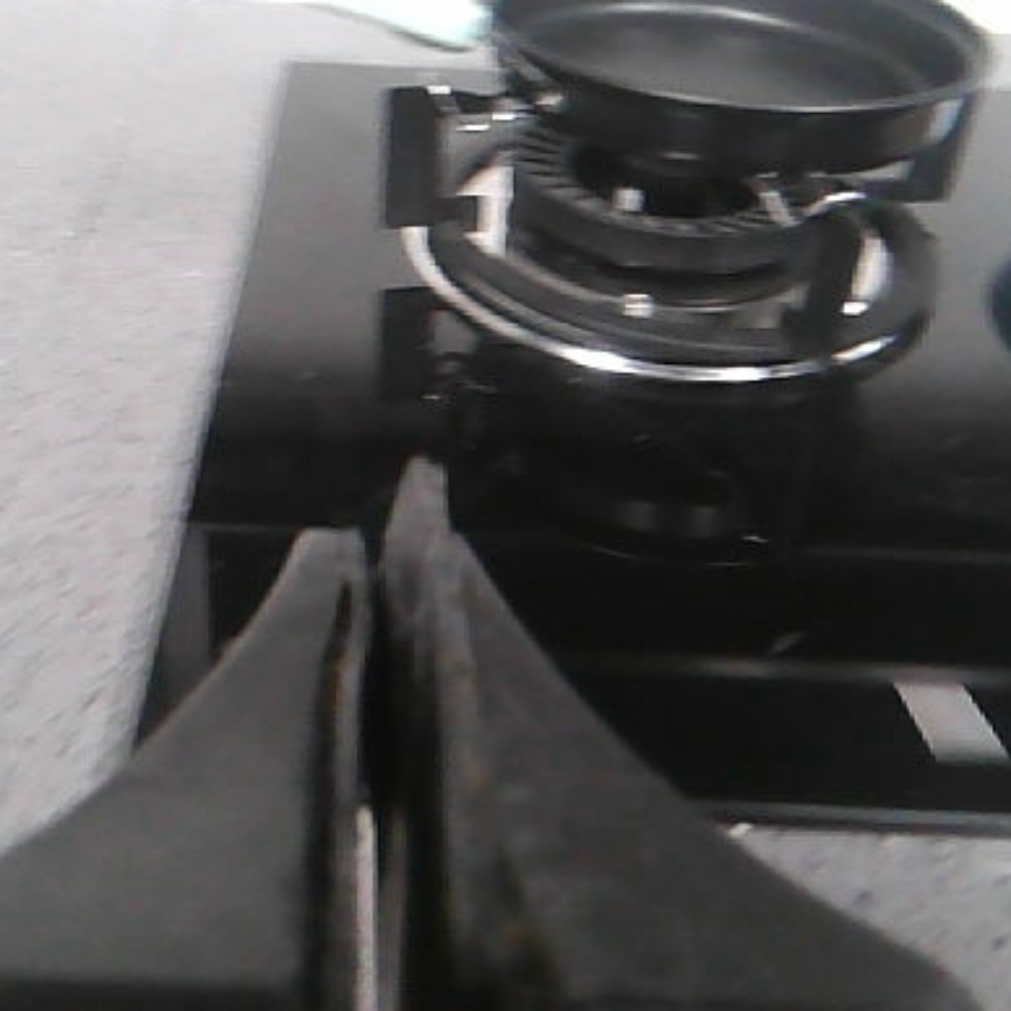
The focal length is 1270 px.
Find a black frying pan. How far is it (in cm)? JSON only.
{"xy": [681, 53], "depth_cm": 46.5}
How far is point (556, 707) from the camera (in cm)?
8.7
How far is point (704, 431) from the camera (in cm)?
37.1
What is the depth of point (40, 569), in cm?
32.1
